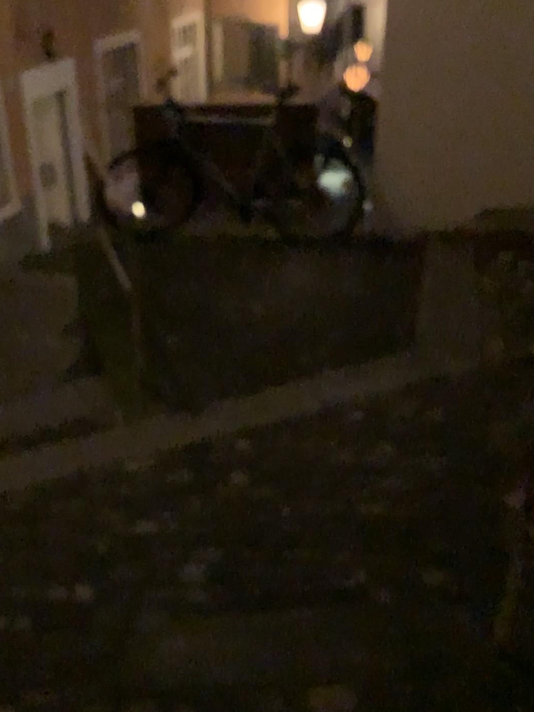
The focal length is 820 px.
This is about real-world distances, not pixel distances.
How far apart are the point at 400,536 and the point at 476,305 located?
2129mm

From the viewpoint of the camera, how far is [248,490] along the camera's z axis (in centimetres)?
294

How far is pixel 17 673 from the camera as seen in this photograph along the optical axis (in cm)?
202

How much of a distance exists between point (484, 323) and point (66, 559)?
2555 millimetres

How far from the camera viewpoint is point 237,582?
241 centimetres

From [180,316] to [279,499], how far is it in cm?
201

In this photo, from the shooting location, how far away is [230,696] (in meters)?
1.89

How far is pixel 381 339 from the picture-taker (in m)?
4.22

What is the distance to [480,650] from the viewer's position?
2.01m

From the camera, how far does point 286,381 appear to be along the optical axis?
12.6ft

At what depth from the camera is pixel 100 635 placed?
7.09 ft

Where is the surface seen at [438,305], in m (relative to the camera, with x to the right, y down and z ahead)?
(0.94, -0.28, 4.50)

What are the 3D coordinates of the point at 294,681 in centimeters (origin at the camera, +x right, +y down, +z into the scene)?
(6, 76, 193)

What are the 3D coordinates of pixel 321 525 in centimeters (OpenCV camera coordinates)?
(18, 56, 272)

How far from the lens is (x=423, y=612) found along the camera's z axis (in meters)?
2.20
